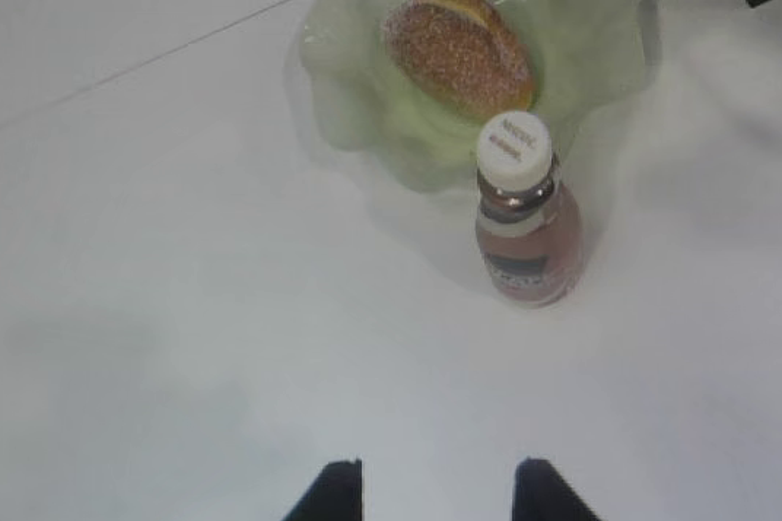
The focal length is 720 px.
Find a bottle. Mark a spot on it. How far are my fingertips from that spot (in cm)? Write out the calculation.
Where the fingertips would meet: at (436, 513), depth ≈ 12.0 cm
Bottle: at (530, 215), depth ≈ 33.7 cm
Ahead = object depth − fingertip depth = 33.7 − 12.0 = 21.7 cm
Right of the fingertips ≈ 4.8 cm
Down from the fingertips ≈ -8.3 cm
Straight-line distance = √(ahead² + right² + down²) = √(21.7² + 4.8² + (-8.3)²) = 23.7 cm
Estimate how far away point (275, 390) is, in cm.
47.5
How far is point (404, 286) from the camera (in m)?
0.473
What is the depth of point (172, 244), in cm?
52.3
